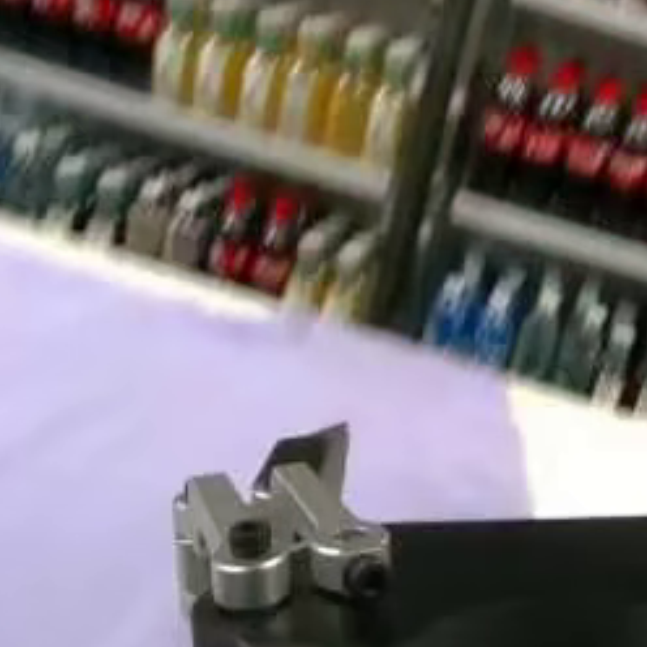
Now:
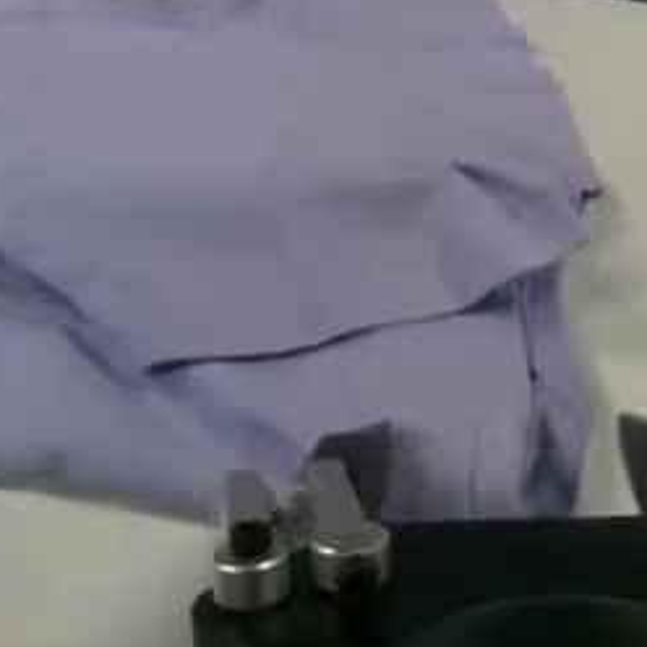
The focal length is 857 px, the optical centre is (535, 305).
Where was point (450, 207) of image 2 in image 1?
hidden
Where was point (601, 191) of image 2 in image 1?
hidden
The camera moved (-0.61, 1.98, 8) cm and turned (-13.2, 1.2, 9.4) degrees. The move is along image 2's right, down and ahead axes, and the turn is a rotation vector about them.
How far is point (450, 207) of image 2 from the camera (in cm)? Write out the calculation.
In image 1: hidden, so can't triangulate
Depth ≈ 31.4 cm
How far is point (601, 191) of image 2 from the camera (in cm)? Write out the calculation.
In image 1: hidden, so can't triangulate
Depth ≈ 35.9 cm
